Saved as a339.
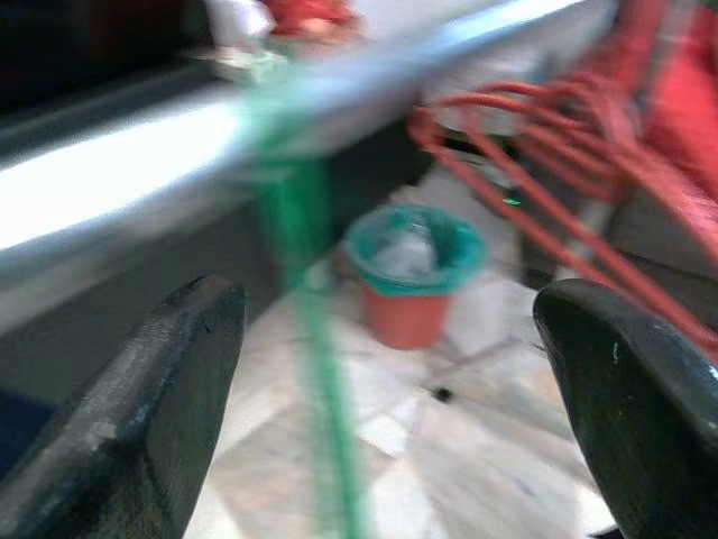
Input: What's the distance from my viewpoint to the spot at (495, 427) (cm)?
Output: about 94.7 centimeters
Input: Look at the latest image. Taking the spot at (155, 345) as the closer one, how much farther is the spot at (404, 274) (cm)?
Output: about 93.8 centimeters
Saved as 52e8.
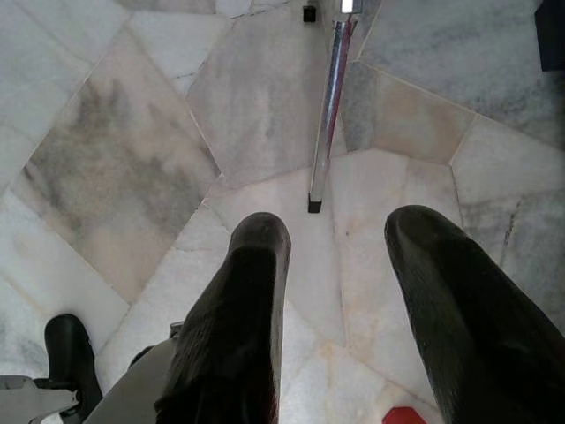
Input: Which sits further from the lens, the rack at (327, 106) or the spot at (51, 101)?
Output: the spot at (51, 101)
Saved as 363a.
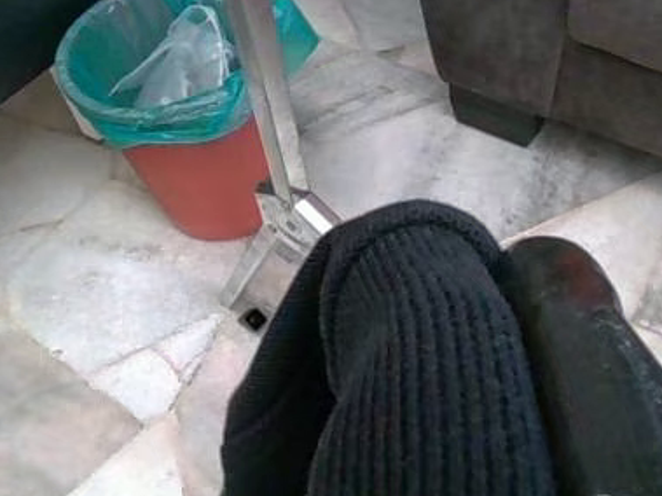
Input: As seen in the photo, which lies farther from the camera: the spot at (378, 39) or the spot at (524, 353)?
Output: the spot at (378, 39)
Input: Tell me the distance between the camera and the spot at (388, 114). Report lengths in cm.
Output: about 111.3 centimeters
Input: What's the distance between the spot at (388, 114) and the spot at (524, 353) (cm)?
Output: about 107.0 centimeters
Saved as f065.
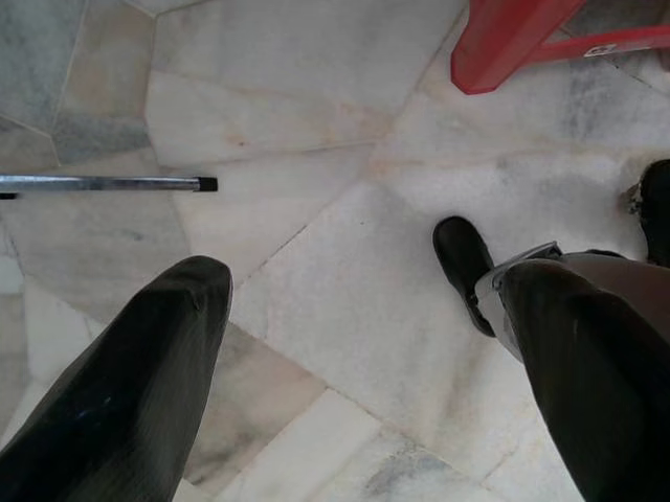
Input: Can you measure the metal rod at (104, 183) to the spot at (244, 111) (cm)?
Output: about 23.3 centimeters
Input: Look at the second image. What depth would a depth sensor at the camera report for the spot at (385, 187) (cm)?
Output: about 67.4 centimeters
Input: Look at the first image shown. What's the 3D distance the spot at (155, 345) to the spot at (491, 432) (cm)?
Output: about 97.5 centimeters
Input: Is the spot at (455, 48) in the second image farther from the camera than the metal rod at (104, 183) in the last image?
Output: yes
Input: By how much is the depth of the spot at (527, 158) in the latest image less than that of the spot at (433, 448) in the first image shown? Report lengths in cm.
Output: 28.7 centimeters
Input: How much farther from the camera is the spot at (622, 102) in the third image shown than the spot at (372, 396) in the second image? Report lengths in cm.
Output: 17.3 centimeters
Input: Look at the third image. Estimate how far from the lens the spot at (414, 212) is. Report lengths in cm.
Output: about 8.6 centimeters
